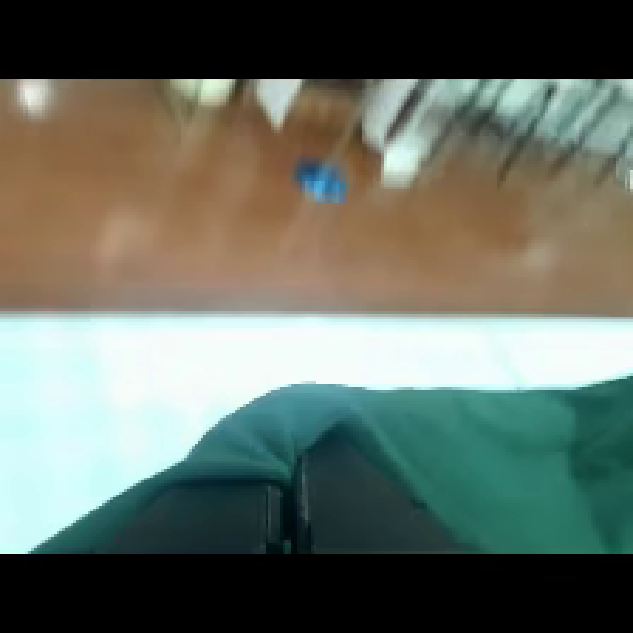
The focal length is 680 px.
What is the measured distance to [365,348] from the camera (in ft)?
3.387

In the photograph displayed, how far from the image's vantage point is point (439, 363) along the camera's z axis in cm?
108.0

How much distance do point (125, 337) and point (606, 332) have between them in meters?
0.978

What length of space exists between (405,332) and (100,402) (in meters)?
0.517

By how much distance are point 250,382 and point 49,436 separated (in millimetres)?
268

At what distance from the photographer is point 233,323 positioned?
957 millimetres

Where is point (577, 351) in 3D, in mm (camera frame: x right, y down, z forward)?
(529, 45, 1269)

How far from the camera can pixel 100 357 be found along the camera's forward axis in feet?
2.718

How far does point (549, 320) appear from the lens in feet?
4.290

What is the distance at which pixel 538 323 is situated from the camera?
1.281m

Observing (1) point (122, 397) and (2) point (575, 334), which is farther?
(2) point (575, 334)

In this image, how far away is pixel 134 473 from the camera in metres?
0.742

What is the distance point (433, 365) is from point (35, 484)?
623mm

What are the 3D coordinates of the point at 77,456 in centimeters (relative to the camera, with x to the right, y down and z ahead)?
(-23.3, 13.8, 72.8)

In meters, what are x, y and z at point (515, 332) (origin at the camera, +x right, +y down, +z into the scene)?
(0.400, 0.008, 1.230)

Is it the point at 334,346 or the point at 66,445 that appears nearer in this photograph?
the point at 66,445

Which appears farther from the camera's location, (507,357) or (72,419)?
(507,357)

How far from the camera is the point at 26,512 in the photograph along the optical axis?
0.665 meters

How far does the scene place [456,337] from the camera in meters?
1.144

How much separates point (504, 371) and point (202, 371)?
0.537 m

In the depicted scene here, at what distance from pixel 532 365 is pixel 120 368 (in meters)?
0.719
